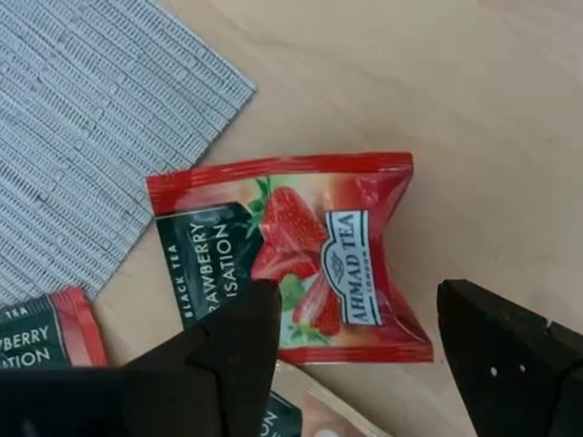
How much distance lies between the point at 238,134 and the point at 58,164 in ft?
0.194

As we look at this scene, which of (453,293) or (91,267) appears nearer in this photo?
(453,293)

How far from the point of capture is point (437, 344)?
0.399ft

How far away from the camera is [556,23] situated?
4.01 inches

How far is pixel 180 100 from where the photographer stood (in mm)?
121

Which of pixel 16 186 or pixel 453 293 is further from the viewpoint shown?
pixel 16 186

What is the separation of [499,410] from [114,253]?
11.8cm

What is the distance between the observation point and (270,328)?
8.8 centimetres

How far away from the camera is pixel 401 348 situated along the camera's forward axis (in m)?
0.119

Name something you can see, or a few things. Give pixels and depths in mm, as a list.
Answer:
- grey woven mat (40,134): 129 mm
- red strawberry tea sachet (289,254): 117 mm

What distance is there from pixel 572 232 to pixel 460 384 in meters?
0.061

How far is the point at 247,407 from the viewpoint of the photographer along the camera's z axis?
74 millimetres

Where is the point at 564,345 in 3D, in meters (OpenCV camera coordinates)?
(0.046, 0.021, 0.062)

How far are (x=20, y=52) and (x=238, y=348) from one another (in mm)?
118

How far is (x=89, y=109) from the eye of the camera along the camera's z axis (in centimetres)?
12.5

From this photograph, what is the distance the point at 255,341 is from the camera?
7.7 centimetres

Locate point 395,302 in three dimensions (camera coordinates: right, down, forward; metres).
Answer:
(0.031, 0.025, 0.116)

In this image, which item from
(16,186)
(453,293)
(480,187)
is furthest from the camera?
(16,186)
